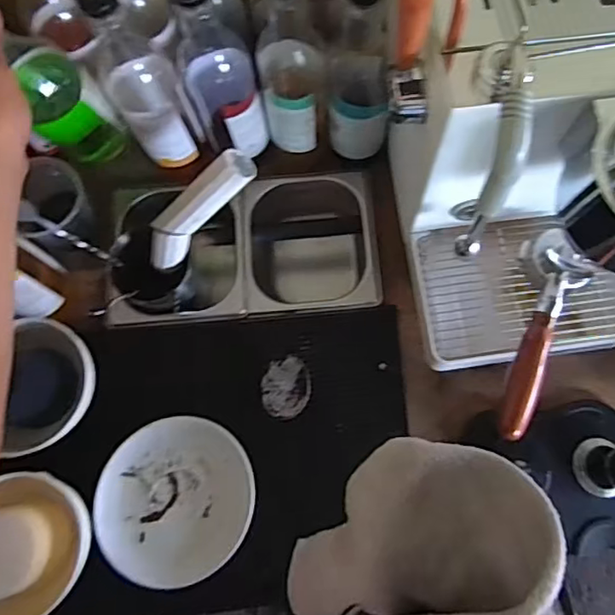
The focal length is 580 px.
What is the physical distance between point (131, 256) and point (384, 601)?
43.3 cm

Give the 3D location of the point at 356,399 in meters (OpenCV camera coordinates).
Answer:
(0.057, 0.095, 0.644)

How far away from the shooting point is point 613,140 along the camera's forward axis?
1.168ft

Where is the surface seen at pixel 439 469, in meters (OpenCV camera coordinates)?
(0.077, 0.089, 0.338)

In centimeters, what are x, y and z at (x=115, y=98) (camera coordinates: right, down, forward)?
(-19.2, -21.5, 57.9)

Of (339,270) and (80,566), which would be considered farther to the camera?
(339,270)

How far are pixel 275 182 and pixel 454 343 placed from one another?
11.20 inches

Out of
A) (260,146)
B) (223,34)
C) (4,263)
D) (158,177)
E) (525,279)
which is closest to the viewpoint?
(4,263)

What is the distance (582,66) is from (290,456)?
1.566ft

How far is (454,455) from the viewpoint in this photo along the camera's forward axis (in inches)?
13.32

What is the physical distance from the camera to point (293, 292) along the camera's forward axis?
82.0cm

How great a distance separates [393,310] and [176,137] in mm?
306

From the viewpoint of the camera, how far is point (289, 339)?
65.9 centimetres

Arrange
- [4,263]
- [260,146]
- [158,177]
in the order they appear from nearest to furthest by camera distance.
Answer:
[4,263] → [260,146] → [158,177]

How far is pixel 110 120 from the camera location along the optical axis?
587 millimetres

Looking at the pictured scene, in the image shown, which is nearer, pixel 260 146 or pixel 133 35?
pixel 133 35

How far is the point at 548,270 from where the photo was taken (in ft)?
1.839

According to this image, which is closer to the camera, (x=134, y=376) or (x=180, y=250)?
(x=180, y=250)

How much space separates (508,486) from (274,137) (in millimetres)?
474

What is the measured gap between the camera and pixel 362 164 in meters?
0.698

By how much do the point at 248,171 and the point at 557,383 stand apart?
1.378 ft

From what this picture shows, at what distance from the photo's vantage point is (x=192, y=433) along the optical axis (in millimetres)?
627

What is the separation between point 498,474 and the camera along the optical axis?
0.333 m
